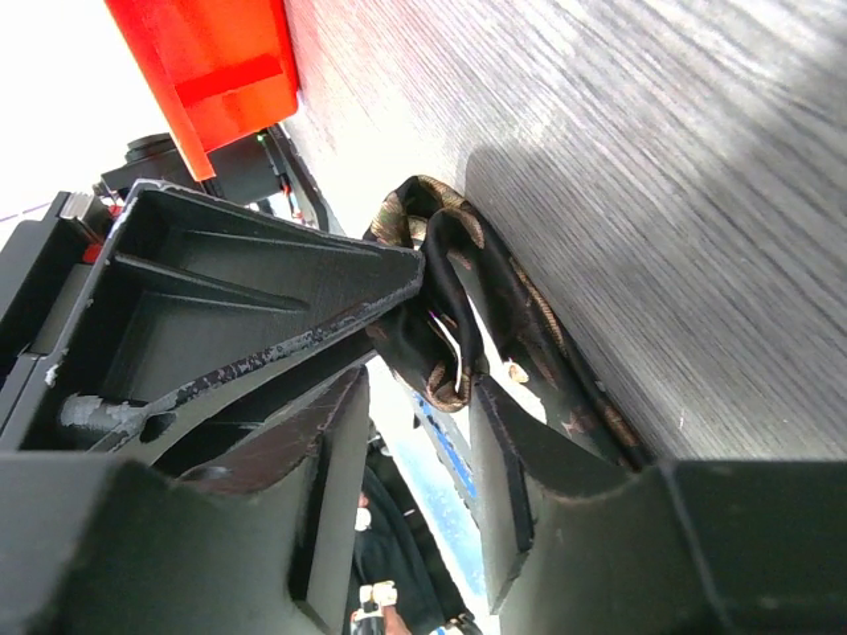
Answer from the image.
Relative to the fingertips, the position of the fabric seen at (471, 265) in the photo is higher.
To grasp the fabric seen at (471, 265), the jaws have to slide right.
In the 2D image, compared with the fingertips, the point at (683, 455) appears lower.
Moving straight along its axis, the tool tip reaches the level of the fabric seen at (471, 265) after 3.8 cm.
